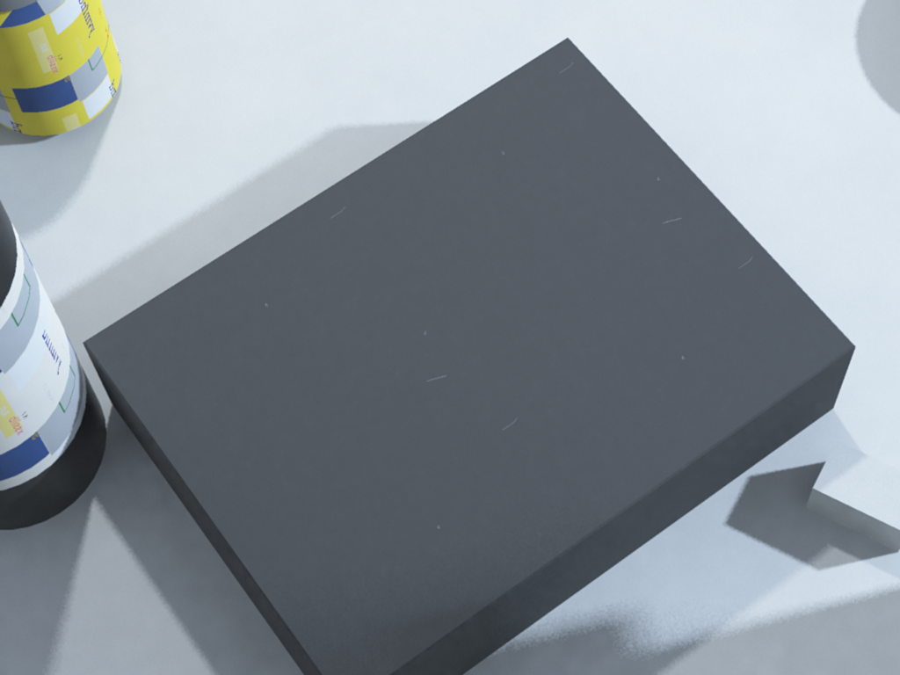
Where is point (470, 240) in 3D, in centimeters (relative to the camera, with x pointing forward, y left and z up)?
(72.8, -0.8, 3.8)

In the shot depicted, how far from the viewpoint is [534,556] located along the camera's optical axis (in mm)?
669

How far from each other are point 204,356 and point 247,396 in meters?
0.02

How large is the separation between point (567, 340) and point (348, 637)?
14.1cm

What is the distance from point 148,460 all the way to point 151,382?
60mm

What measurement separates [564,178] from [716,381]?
104 mm

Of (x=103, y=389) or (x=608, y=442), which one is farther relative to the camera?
(x=103, y=389)

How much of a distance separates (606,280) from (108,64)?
0.25m

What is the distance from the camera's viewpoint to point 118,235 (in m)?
0.80

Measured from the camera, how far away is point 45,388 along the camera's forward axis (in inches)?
26.55

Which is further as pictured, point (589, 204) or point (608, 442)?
point (589, 204)

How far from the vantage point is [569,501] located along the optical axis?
26.69 inches

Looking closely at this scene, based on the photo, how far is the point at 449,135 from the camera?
2.458ft

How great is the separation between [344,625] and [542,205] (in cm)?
18.6

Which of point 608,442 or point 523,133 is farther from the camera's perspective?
point 523,133

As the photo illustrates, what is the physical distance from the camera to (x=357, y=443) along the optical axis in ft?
2.27

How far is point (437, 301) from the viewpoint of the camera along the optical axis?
716 mm

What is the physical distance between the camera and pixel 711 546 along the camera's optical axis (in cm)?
73.0

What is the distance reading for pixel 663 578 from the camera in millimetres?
724

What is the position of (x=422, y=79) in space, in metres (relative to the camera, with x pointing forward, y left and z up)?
(0.832, 0.012, 0.115)

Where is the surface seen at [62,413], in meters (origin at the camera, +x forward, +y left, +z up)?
(0.698, 0.145, -0.028)
